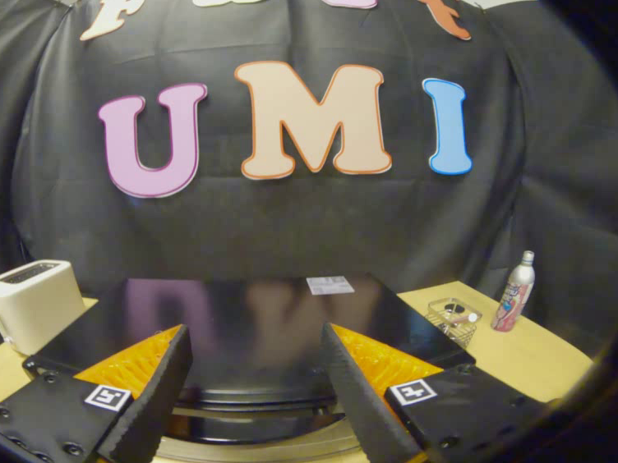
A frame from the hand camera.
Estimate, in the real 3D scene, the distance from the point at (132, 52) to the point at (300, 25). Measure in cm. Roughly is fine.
46
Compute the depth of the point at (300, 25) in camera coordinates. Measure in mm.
500
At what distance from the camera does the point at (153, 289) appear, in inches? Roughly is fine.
11
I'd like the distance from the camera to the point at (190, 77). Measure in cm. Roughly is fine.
49
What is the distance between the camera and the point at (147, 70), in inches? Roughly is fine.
18
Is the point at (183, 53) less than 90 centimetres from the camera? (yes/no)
Yes
